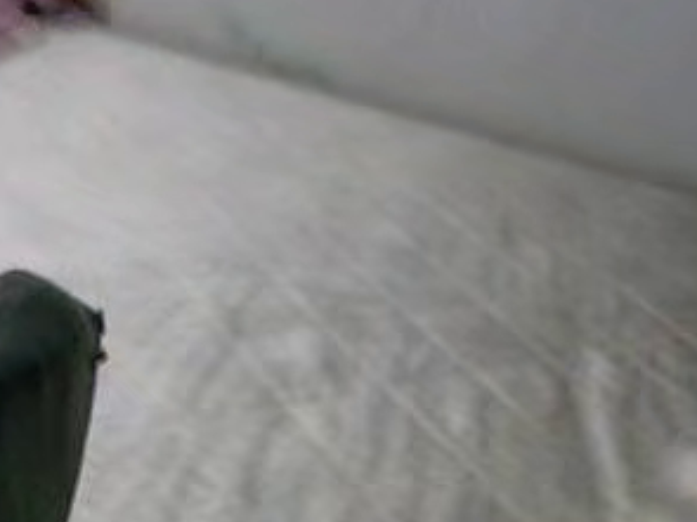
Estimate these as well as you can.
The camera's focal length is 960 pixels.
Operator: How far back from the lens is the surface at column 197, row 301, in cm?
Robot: 82.8
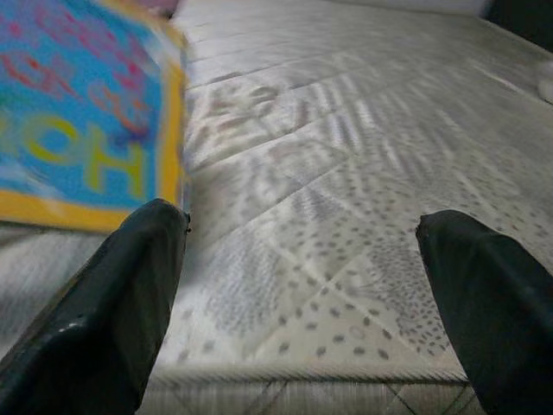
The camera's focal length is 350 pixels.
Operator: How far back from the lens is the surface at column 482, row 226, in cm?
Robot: 8.3
